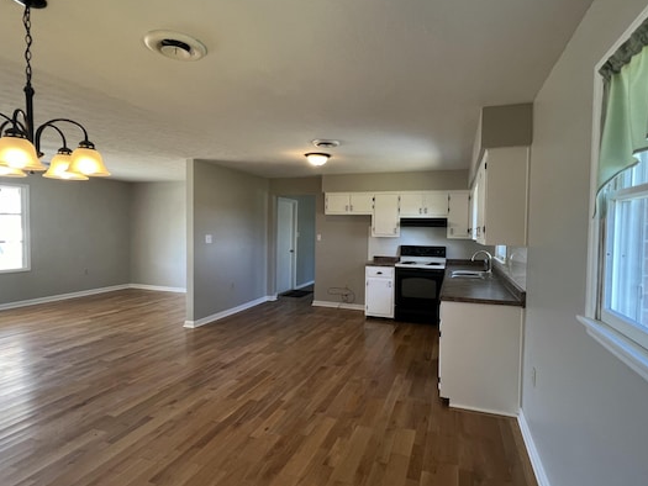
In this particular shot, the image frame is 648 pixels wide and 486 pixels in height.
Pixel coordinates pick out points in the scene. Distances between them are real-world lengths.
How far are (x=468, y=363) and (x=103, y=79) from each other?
326 centimetres

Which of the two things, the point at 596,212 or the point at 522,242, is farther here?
the point at 522,242

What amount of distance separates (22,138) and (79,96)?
3.68ft

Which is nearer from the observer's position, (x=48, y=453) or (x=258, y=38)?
(x=258, y=38)

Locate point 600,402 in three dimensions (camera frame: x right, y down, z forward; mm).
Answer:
(983, 567, 1157)

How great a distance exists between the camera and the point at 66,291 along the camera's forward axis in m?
6.94

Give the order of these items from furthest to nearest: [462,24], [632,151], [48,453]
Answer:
[48,453]
[462,24]
[632,151]

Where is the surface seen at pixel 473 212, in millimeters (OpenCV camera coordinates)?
(1907, -385, 4213)

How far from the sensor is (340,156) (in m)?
4.36

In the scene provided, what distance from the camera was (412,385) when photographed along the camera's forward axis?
309 centimetres

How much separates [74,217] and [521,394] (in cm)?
796

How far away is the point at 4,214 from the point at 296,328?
213 inches

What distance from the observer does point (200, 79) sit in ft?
7.22

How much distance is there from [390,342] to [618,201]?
3.49m

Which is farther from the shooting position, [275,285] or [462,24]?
[275,285]

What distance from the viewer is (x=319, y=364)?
11.8 feet

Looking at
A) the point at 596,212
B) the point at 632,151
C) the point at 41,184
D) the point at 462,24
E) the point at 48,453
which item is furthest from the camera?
the point at 41,184

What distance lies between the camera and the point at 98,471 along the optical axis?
2.05 metres

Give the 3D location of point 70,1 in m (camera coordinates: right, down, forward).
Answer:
(-1.05, -1.01, 1.48)

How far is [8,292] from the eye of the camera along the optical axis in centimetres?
609

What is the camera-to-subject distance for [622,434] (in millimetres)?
1000

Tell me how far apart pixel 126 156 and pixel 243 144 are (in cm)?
200

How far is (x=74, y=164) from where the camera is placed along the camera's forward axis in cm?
200
